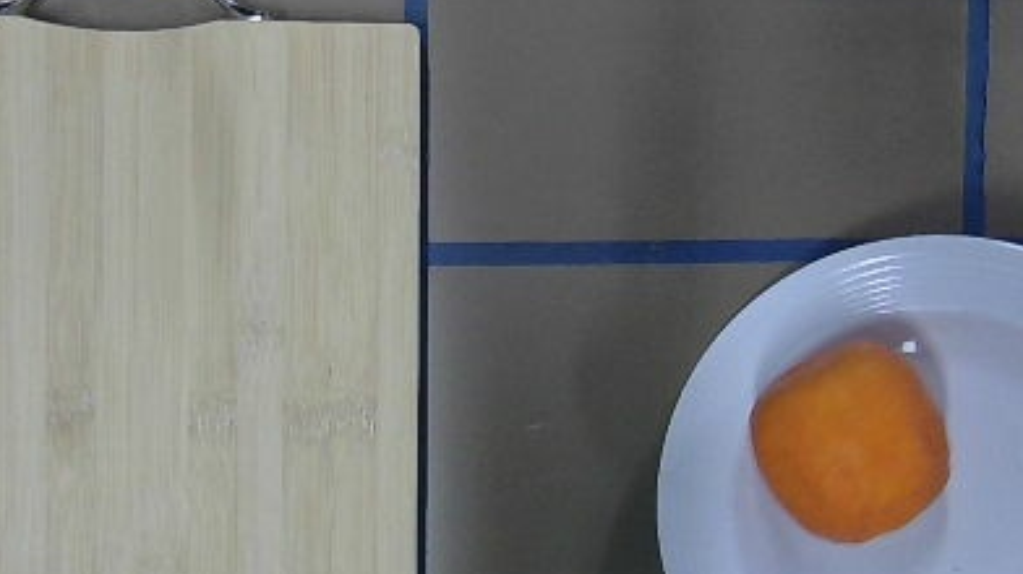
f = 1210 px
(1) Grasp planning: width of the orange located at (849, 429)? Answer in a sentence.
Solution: The real-world width of the orange located at (849, 429) is close to 7.6 centimeters.
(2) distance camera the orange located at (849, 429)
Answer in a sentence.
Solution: The camera is separated from the orange located at (849, 429) by 48.2 centimeters.
